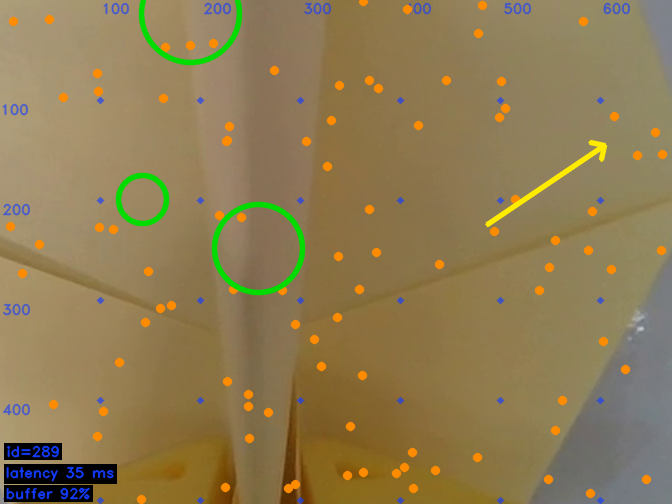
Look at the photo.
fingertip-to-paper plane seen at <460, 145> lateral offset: 1 inch right
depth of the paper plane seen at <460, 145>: 4 inches
